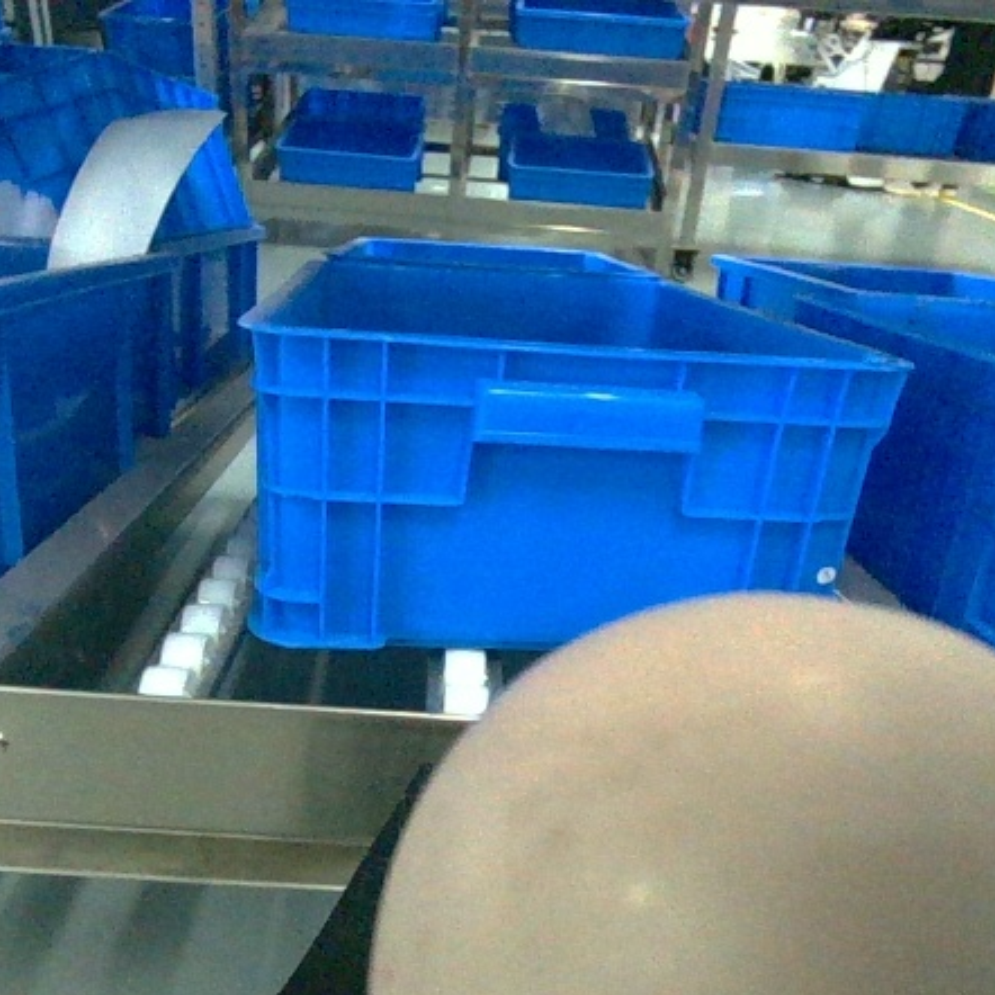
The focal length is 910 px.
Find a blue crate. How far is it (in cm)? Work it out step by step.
Position in the image: (512, 460)
Opposite edges: (260, 452), (870, 452)
Apparent size = 870 - 260 = 610 px
Actual size ≈ 30.0 cm
Depth = focal length × actual size / apparent size = 910 × 30.0 / 610 = 44.8 cm
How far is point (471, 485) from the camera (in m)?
0.442
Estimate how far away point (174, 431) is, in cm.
76.4
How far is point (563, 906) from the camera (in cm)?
7.2
